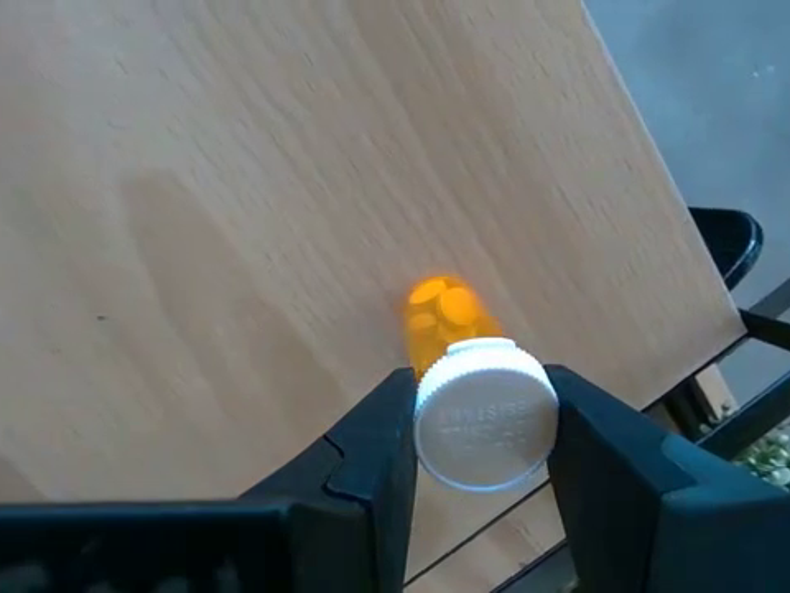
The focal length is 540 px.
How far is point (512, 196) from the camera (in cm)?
14.8
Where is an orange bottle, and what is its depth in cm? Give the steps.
Pixel: (445, 323)
Opposite edges: (407, 336), (478, 298)
Apparent span = √((478 - 407)² + (336 - 298)²) = 81 px
Real span ≈ 2.1 cm
Depth = focal length × real span / apparent span = 540 × 2.1 / 81 = 14.0 cm
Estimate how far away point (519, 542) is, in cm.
35.0
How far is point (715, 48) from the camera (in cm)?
118.5
